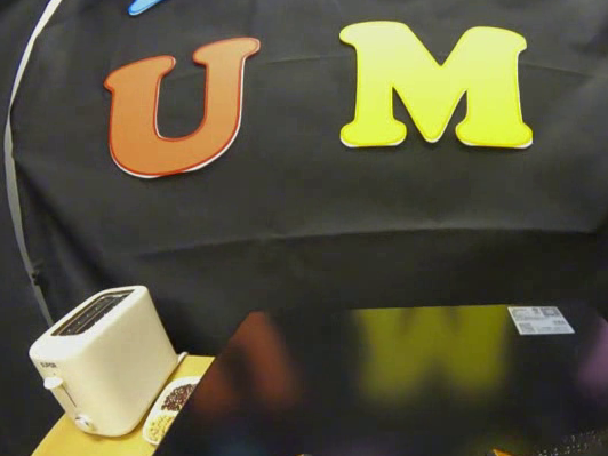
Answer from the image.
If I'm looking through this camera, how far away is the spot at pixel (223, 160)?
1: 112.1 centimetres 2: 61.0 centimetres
2
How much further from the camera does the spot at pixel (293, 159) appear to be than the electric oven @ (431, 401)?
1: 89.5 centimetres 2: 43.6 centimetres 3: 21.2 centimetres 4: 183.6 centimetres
2
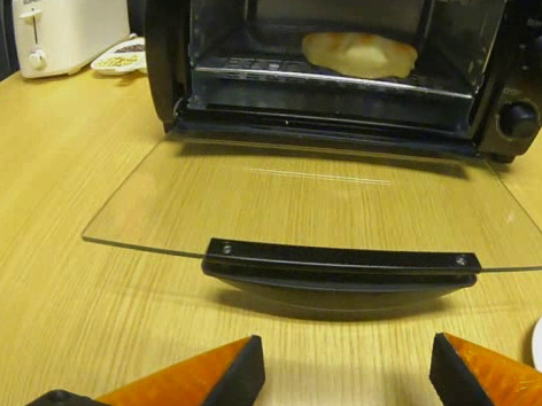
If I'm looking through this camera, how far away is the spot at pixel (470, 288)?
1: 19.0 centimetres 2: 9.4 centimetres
1
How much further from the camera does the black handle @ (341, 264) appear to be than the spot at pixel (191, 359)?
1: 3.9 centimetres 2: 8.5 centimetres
1
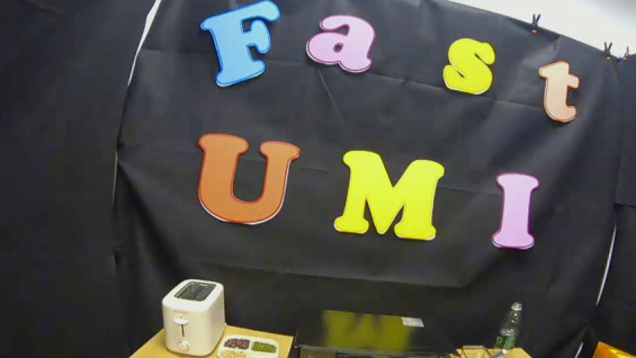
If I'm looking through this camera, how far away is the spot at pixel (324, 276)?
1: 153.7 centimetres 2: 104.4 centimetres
2
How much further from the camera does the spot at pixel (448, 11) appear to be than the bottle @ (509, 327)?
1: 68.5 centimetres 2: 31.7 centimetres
2
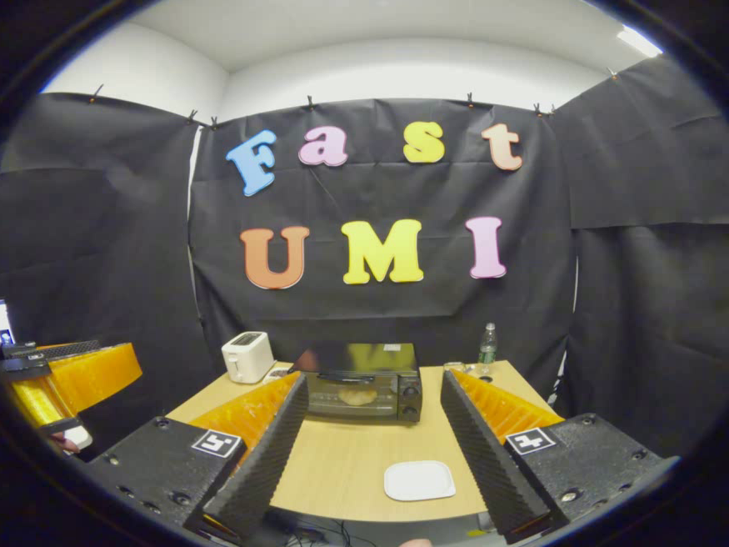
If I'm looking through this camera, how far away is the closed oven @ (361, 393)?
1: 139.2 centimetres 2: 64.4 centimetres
2
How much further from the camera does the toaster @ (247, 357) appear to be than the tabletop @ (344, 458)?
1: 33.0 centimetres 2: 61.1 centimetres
1
